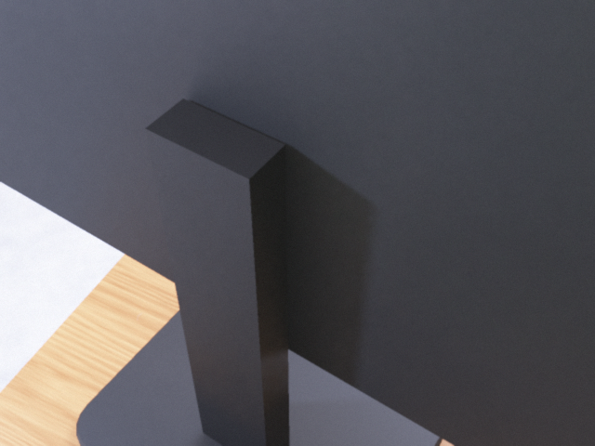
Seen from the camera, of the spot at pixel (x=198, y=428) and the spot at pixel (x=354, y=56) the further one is the spot at pixel (x=198, y=428).
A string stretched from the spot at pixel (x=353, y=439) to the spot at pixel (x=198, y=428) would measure 10.7 centimetres.
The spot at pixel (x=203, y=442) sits 51.1 centimetres from the camera.
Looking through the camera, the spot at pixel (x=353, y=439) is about 51.3 centimetres away.
